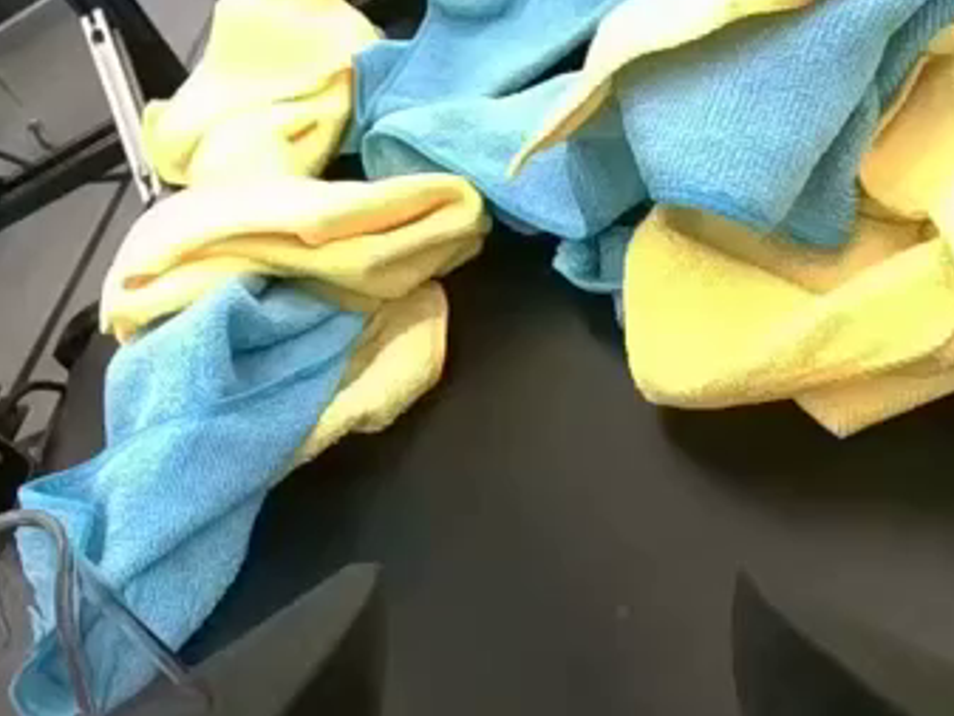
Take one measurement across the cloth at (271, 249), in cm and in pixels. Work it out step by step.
Physical size ≈ 16.0 cm
Edge pixels: (111, 268), (485, 224)
Apparent size = √((485 − 111)² + (268 − 224)²) = 377 px
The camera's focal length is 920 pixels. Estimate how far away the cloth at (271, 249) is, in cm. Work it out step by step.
Depth = focal length × physical size / apparent size = 920 × 16.0 / 377 = 39.0 cm
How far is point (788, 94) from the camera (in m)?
0.24
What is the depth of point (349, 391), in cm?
34.3
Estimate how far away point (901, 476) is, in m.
0.24
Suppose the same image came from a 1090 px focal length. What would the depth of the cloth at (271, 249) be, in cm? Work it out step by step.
Depth = focal length × physical size / apparent size = 1090 × 16.0 / 377 = 46.3 cm
